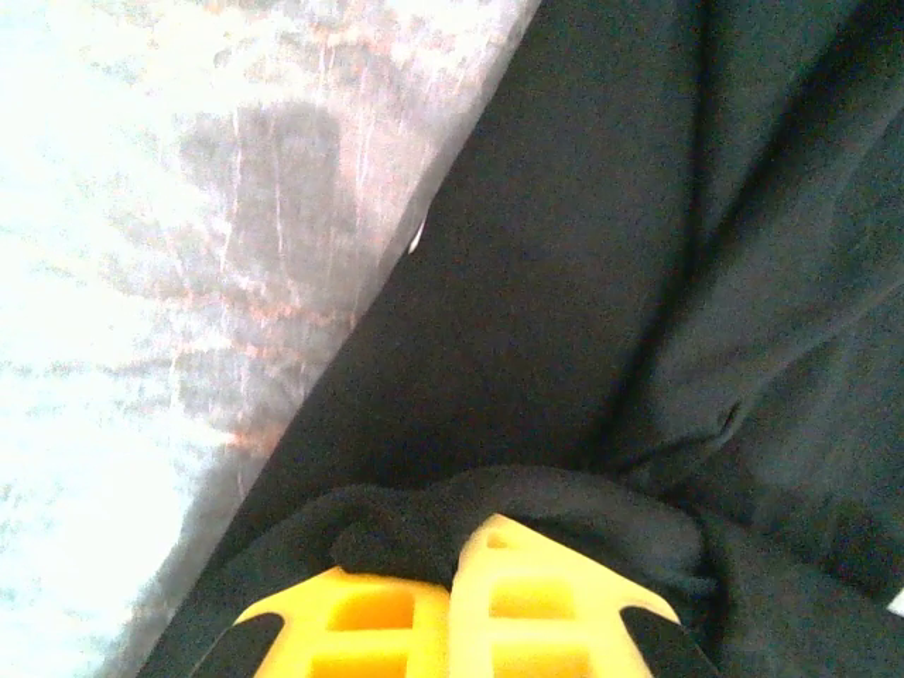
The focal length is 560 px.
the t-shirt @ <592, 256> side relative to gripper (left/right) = right
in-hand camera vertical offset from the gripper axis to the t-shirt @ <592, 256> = 30 millimetres up
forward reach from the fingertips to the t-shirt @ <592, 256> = 68 millimetres
